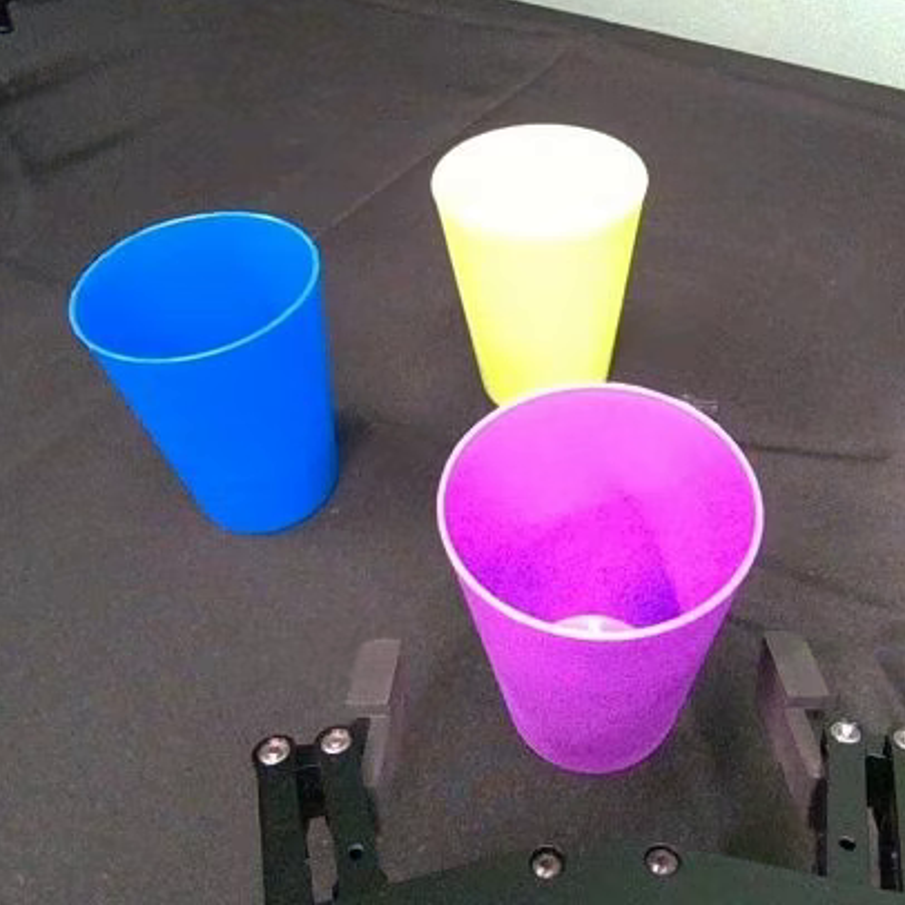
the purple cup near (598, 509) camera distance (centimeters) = 22
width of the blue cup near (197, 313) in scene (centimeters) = 5
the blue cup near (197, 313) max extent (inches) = 4
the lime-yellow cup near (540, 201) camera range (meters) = 0.28
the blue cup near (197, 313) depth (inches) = 10
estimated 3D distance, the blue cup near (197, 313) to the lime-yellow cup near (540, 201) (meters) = 0.11
